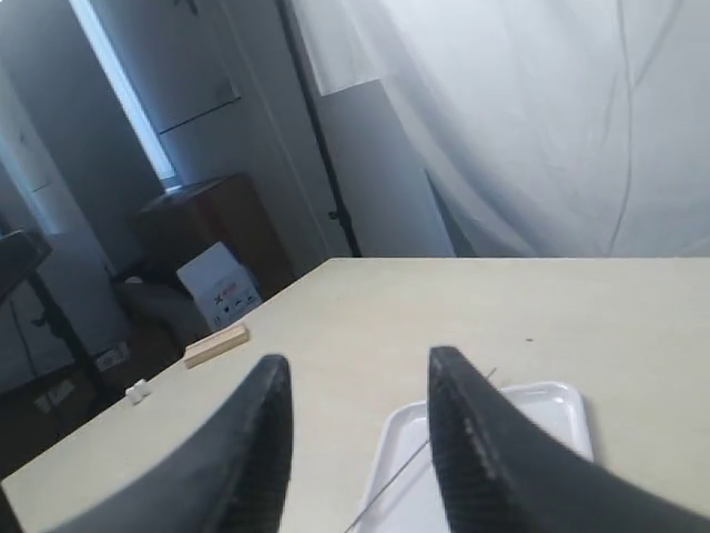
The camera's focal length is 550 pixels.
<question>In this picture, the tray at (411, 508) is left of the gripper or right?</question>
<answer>right</answer>
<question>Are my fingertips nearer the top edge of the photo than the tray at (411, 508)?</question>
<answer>yes</answer>
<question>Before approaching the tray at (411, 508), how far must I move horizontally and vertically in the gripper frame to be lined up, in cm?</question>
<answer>5.0 to the right and 30.0 down</answer>
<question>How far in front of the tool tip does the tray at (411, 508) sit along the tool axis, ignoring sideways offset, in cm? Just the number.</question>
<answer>25.9</answer>
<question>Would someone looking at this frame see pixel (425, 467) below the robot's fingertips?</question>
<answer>yes</answer>
